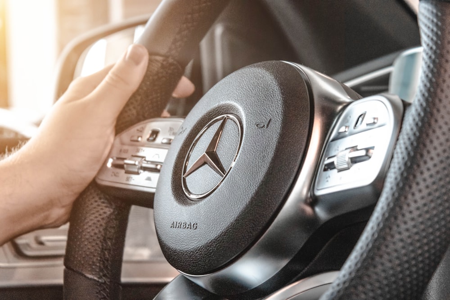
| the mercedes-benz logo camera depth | 507 mm |
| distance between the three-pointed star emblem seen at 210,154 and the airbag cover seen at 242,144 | 34 mm |
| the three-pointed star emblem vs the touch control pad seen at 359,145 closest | The touch control pad |
